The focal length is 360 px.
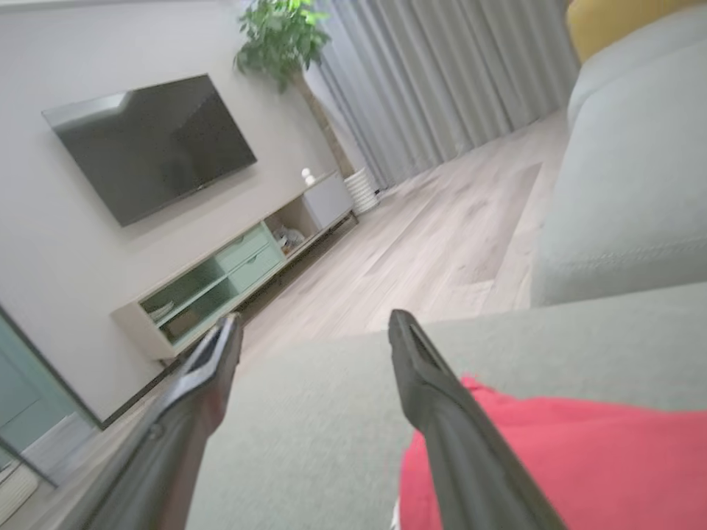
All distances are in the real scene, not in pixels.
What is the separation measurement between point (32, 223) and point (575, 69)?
3.626m

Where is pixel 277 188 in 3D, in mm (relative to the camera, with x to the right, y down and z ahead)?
(-619, -622, 2951)

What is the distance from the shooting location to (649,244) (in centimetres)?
41.2

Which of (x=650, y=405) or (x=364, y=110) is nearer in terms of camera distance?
(x=650, y=405)

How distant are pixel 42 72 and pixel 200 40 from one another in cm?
119.9

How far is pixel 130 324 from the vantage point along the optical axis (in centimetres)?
182.8

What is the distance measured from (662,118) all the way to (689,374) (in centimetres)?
58.9

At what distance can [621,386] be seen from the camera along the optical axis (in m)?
0.219

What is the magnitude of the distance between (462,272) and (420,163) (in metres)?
2.590

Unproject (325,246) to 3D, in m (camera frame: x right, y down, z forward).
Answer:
(-0.235, -0.146, 3.010)

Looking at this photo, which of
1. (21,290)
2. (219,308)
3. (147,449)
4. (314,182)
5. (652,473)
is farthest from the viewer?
(314,182)

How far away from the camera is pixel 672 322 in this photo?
9.98 inches

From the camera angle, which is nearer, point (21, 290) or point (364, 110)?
point (21, 290)

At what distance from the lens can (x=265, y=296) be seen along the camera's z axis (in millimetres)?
2549

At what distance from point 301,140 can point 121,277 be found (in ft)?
6.545

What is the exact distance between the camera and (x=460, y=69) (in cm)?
319.6

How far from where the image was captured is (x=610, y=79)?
1.347 metres

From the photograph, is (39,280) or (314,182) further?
(314,182)

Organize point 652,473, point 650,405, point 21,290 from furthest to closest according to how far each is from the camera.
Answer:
point 21,290
point 650,405
point 652,473

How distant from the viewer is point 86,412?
165.1cm

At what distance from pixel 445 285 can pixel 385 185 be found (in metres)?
2.817

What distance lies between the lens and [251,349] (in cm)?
171.7

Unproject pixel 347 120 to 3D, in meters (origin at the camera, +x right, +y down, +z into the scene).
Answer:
(-0.073, -1.474, 3.853)
